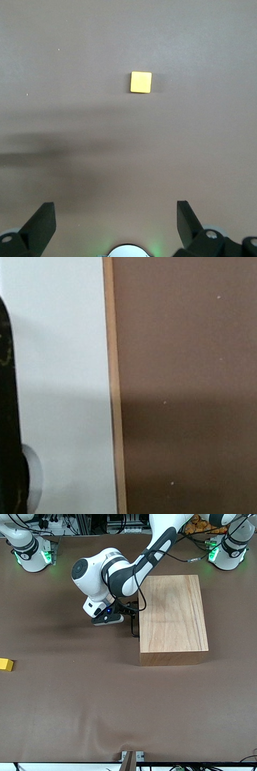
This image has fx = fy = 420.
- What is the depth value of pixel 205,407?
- Around 26.8 centimetres.
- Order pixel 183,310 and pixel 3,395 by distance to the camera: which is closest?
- Pixel 3,395.
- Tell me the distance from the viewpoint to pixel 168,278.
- Around 26.9 centimetres.
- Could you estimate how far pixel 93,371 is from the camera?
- Around 25.9 centimetres.
